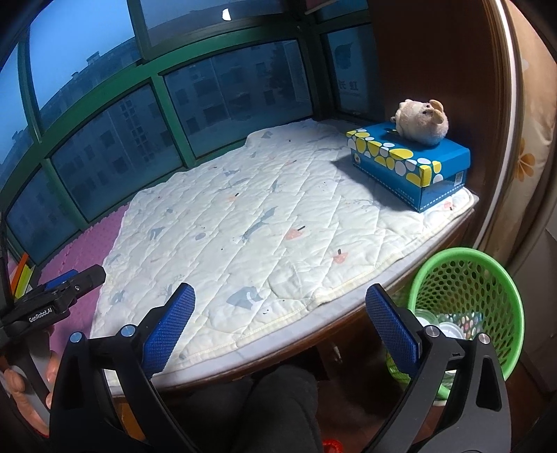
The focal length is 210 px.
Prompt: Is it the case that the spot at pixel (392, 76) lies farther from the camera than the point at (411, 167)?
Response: Yes

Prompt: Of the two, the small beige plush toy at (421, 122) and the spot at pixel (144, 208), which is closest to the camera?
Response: The small beige plush toy at (421, 122)

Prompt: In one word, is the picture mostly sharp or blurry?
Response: Sharp

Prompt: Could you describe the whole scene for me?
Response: A wide, padded surface covered with a pale patterned quilt sits beside large green-framed windows, with a patterned box and a small plush toy at its far right corner. A green basket with some items inside is on the right, and two black gripper fingers with blue pads reach in from the bottom. Part of a person's hand and dark-clothed legs can also be seen near the lower left and bottom.

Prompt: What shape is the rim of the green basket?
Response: Round, like an oval from this angle

